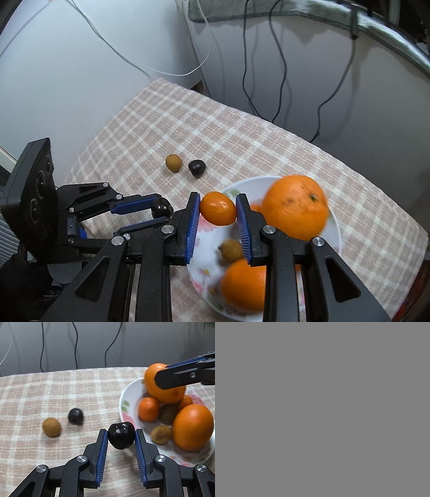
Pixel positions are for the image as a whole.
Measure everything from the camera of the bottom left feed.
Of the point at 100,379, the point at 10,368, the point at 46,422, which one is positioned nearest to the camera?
the point at 46,422

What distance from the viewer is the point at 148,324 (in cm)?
39.3

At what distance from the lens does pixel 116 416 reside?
0.726 ft

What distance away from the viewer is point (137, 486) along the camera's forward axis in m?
0.15

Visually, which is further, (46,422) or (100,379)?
(100,379)

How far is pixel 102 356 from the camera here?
469 mm

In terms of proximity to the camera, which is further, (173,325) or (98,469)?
(173,325)

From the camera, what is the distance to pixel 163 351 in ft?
1.63

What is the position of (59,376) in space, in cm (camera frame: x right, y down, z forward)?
(-10.3, -6.6, 26.5)

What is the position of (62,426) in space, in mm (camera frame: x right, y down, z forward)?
(-69, 26, 197)

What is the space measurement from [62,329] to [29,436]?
34.2 cm

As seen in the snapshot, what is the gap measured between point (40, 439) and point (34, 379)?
13.7 cm

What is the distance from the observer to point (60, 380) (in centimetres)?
25.9

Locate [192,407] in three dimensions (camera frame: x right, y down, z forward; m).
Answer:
(0.121, -0.001, 0.167)

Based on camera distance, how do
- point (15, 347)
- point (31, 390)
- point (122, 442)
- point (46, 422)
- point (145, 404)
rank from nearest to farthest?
point (122, 442), point (46, 422), point (145, 404), point (31, 390), point (15, 347)

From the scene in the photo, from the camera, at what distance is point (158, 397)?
190mm

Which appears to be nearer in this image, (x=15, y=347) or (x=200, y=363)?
(x=200, y=363)

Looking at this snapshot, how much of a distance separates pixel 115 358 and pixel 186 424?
0.40 meters

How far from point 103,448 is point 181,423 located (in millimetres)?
121

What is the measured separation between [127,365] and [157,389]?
369 mm

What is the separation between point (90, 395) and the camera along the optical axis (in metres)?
0.24

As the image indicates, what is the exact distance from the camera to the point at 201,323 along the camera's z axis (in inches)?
15.61

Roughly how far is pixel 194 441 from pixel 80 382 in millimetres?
224
